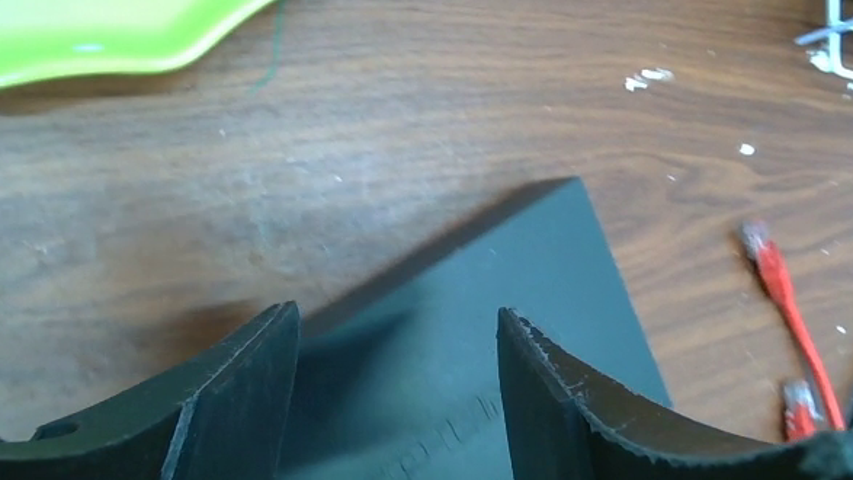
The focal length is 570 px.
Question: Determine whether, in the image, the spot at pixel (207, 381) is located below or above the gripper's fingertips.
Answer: below

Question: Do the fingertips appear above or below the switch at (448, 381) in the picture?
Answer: above

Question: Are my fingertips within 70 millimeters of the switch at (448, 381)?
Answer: yes

